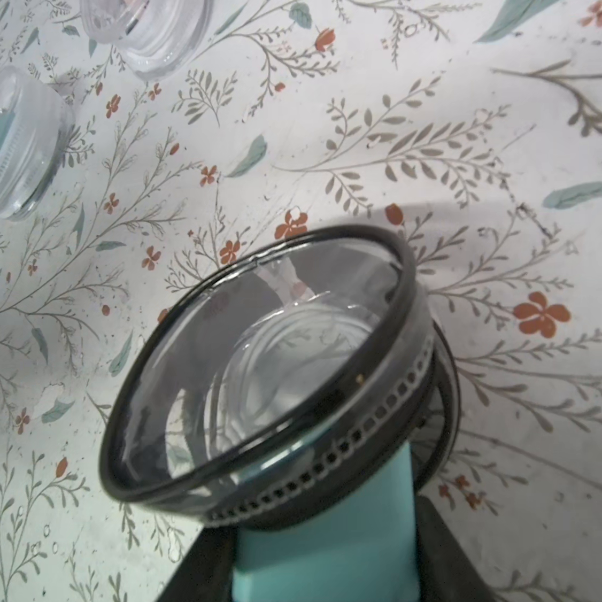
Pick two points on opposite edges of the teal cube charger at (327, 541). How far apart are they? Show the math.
Physical span ~ 3.7 cm
Edge pixels: (236, 543), (415, 541)
Span in pixels = sqrt((415 - 236)**2 + (543 - 541)**2) = 179 px
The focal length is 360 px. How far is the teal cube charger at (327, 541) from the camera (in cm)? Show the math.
Distance = focal length * physical span / span in pixels = 360 * 3.7 / 179 = 7.4 cm
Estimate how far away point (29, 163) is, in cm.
26.2
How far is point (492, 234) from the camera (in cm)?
12.6
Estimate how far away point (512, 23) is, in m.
0.140
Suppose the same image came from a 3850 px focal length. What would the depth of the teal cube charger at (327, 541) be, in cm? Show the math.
Distance = focal length * physical span / span in pixels = 3850 * 3.7 / 179 = 79.6 cm
